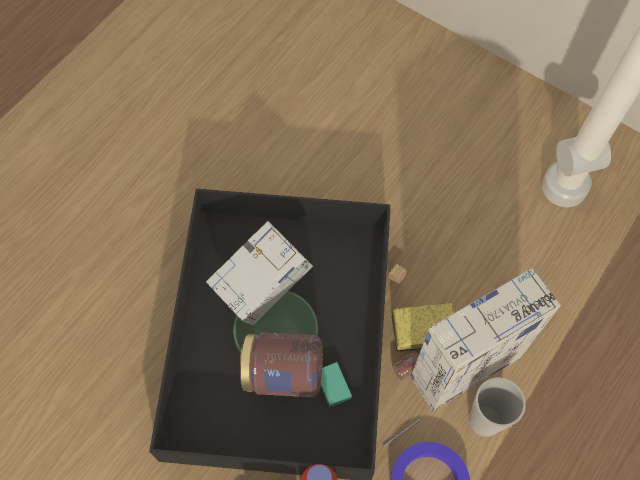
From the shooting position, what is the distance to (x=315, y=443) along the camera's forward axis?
1.160m

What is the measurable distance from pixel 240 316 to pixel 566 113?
679mm

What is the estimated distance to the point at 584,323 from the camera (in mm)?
2063

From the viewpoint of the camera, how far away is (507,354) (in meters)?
1.115

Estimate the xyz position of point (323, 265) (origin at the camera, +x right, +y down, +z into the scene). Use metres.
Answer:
(0.005, 0.040, 1.277)

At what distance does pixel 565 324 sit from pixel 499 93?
0.428m

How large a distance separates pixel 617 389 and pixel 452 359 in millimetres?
1177

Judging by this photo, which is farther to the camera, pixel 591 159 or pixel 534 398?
pixel 534 398

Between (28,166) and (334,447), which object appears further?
(28,166)

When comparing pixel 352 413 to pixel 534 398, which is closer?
pixel 352 413

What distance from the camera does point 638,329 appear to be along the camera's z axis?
2.057m

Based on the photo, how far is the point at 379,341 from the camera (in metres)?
1.154

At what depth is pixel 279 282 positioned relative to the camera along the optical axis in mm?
1144

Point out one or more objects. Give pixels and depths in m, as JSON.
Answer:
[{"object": "battery", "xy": [406, 364], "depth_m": 1.186}, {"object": "jar", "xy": [281, 364], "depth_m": 1.085}]

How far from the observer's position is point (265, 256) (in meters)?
1.156

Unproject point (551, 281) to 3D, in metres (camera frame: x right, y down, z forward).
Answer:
(0.361, 0.065, 1.271)

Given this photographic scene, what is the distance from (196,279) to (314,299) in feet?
0.611

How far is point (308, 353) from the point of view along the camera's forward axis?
42.77 inches
